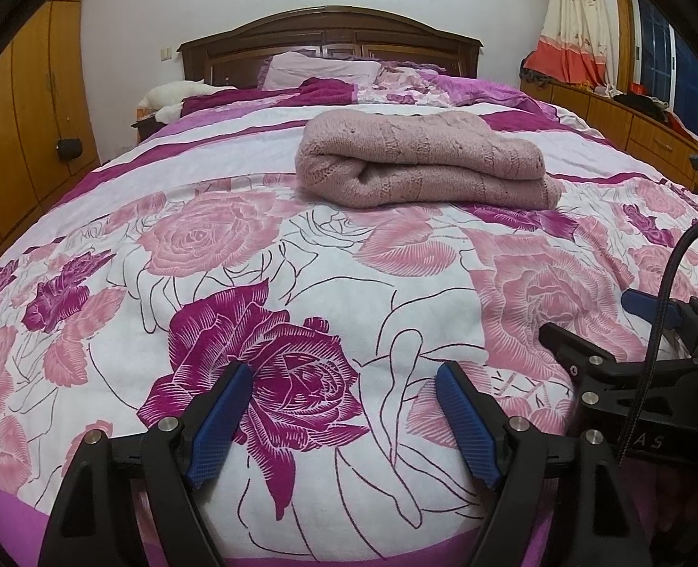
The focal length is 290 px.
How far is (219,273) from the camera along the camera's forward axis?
14.0cm

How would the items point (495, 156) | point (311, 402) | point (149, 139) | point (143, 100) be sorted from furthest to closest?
point (143, 100) → point (149, 139) → point (495, 156) → point (311, 402)

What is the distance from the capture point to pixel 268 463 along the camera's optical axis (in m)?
0.078

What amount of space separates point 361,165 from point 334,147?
23 mm

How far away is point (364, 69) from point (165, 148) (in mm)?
1369

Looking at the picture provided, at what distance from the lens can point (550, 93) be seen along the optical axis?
4.383 feet

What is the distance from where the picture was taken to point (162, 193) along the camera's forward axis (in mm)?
229

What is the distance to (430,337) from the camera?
117 millimetres

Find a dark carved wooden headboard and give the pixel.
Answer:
(329, 34)

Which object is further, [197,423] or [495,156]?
[495,156]

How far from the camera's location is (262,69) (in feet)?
4.340

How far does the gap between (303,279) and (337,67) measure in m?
1.736

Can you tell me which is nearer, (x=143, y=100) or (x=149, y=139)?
(x=149, y=139)

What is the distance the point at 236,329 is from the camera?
0.378ft

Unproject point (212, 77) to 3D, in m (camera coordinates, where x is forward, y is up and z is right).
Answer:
(1.315, 1.290, -0.842)

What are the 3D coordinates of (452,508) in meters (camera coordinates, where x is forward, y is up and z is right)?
(0.065, -0.069, 0.033)

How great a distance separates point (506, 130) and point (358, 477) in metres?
0.587

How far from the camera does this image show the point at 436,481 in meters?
0.073
